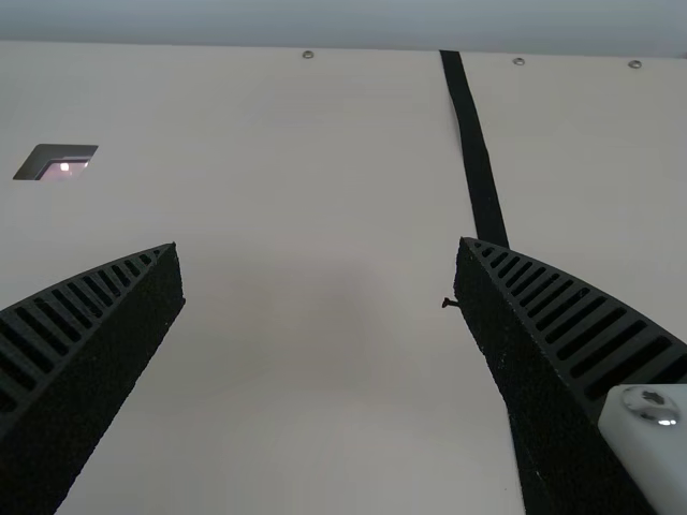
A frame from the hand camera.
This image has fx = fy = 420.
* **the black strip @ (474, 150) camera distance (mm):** 411
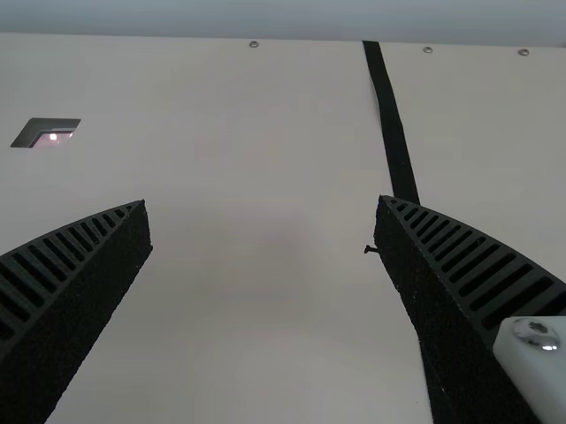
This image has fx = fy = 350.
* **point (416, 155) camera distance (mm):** 379
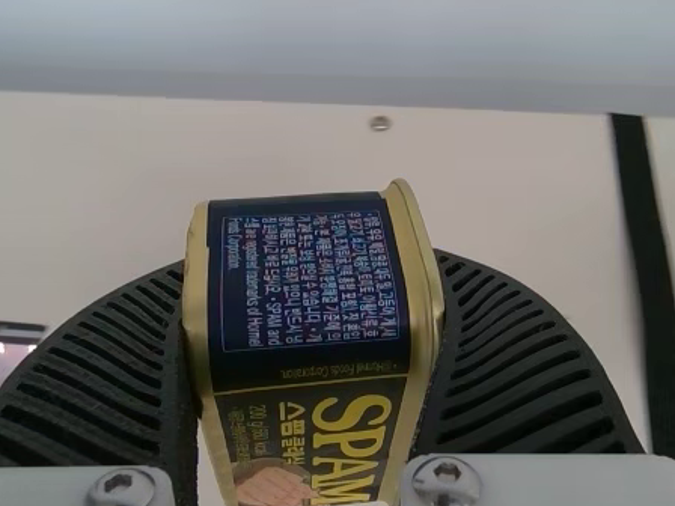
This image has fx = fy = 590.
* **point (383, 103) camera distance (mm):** 488
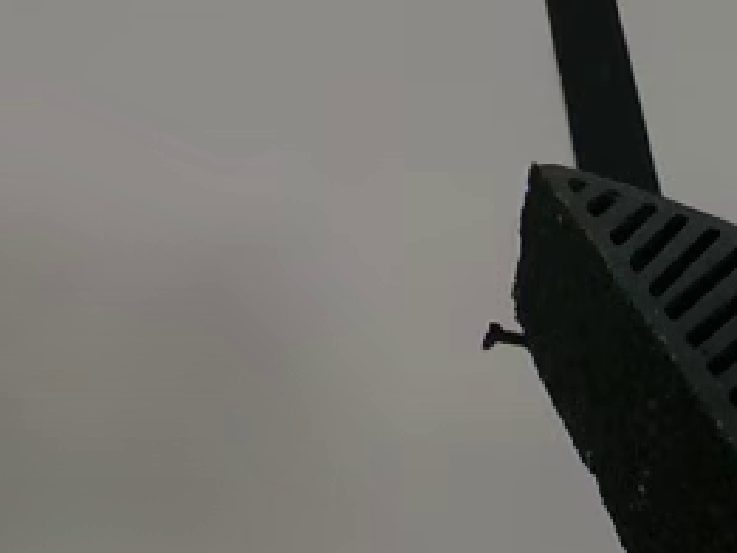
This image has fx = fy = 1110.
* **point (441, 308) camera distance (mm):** 321
